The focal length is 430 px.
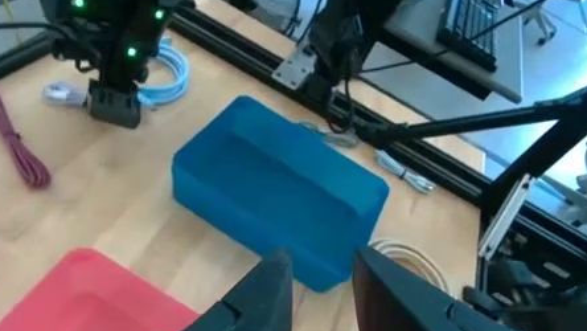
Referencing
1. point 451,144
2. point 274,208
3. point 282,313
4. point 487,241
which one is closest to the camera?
point 282,313

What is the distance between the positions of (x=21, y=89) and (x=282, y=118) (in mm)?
354

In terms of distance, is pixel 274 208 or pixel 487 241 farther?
pixel 487 241

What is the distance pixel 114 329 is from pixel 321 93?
0.506 m

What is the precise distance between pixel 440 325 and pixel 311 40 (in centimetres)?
68.7

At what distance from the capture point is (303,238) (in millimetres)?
575

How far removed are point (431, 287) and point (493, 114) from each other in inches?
25.92

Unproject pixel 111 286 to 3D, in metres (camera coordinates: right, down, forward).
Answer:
(-0.179, 0.119, 0.409)

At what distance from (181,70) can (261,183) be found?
0.756 feet

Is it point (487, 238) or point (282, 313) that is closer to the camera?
point (282, 313)

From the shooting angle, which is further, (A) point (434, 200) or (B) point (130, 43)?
(A) point (434, 200)

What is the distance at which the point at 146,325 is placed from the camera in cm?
42.0

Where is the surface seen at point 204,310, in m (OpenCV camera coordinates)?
(-0.098, 0.159, 0.460)

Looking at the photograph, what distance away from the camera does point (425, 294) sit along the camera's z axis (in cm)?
7.8

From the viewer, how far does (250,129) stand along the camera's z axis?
0.647m

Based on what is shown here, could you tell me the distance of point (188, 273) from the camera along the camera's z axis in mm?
481

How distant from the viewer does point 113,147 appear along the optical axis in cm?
55.9

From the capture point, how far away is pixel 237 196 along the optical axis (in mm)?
582

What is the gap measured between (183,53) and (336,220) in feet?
1.299

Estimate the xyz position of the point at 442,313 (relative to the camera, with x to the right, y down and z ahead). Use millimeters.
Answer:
(25, 24, 70)

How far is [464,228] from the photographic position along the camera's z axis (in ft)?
2.343

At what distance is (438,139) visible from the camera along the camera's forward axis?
85.2 cm

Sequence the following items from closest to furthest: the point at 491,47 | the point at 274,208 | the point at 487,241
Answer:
1. the point at 274,208
2. the point at 487,241
3. the point at 491,47
